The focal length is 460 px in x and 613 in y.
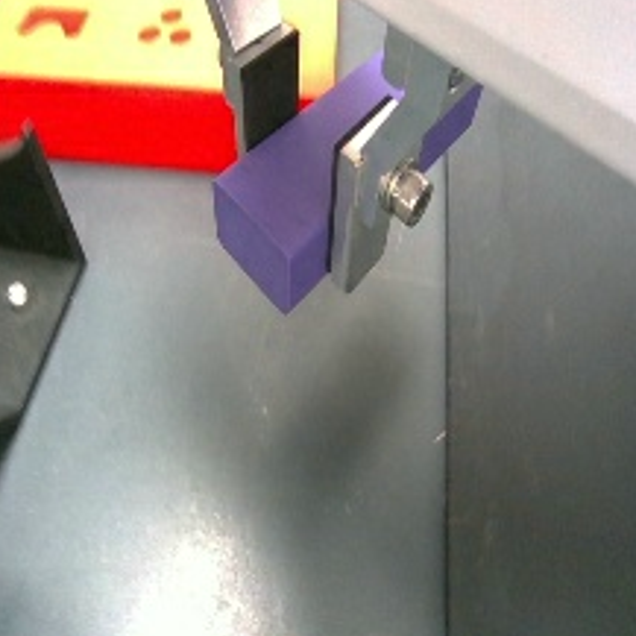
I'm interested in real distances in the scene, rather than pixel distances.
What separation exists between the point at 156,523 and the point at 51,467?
2.22 inches

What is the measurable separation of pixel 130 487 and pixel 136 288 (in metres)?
0.088

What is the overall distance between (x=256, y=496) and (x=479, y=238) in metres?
0.156

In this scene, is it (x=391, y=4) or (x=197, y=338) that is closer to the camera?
(x=391, y=4)

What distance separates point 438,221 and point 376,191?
0.176m

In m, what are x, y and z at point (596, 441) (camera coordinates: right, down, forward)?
(0.100, 0.033, 0.170)

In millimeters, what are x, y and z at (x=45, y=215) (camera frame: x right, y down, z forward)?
(-143, -40, 228)

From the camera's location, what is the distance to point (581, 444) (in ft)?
0.570

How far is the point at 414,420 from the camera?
9.03 inches

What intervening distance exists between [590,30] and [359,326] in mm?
197

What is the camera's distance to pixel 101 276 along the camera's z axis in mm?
256

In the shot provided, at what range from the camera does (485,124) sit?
0.289 m

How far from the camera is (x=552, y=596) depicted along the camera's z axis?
0.530 ft

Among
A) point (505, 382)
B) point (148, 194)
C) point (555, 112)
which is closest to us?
point (555, 112)

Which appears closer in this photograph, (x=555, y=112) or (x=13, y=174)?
(x=555, y=112)

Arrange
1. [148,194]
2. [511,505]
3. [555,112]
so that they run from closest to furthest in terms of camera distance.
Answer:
[555,112] < [511,505] < [148,194]

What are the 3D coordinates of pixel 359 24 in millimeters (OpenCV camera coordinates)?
(34, -185, 382)

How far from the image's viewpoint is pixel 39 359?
0.224 m

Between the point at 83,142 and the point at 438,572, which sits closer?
the point at 438,572

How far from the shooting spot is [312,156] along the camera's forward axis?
0.152 metres

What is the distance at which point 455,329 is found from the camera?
0.792ft

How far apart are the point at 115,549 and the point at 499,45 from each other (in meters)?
0.202

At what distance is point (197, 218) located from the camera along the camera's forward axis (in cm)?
28.0
